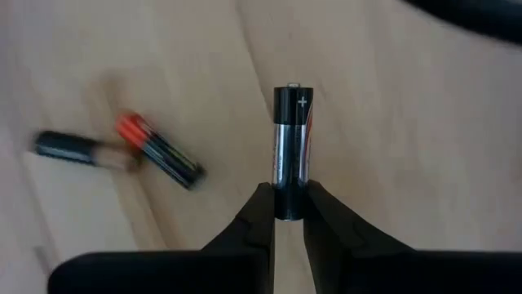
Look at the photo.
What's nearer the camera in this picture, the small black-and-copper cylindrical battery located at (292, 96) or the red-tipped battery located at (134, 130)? small black-and-copper cylindrical battery
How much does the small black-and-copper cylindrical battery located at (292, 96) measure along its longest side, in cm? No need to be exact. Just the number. 5
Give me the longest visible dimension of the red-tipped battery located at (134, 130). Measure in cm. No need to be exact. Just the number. 5
